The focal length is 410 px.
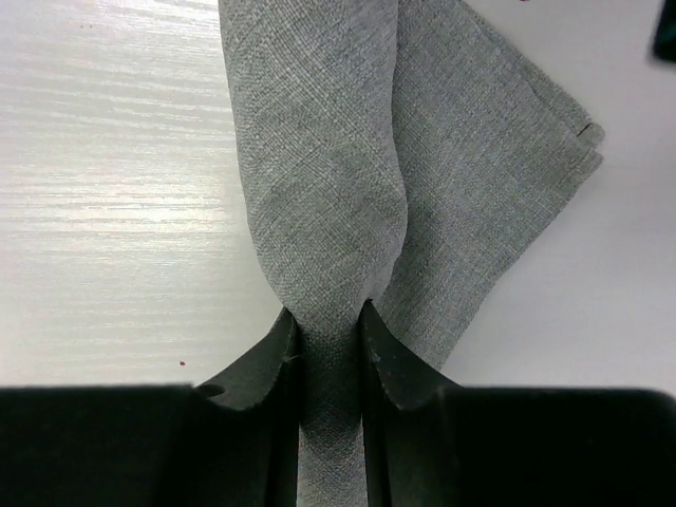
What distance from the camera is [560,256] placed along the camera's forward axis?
0.541ft

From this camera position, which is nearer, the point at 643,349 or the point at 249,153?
the point at 249,153

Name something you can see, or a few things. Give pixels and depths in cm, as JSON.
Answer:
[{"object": "napkin", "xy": [326, 157], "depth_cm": 11.9}, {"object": "white table", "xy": [106, 157], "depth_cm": 13.3}]

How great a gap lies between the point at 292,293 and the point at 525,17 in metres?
0.12

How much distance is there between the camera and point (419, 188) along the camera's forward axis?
0.478 feet

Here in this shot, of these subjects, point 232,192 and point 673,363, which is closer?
point 232,192

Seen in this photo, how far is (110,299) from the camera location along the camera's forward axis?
14.6cm

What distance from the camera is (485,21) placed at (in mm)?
135

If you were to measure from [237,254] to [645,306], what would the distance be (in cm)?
17.4

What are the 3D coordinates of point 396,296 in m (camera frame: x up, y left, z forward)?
(-0.016, -0.023, 0.156)

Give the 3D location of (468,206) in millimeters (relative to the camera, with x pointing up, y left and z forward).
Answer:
(17, -48, 150)

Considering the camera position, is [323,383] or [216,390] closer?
[216,390]

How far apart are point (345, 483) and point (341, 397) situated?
0.03m

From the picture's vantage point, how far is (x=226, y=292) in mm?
151

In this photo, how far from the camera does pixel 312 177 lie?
119mm

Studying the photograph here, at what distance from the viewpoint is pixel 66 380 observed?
0.503 ft

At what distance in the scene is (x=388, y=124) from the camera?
126 mm

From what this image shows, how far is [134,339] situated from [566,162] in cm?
17.3
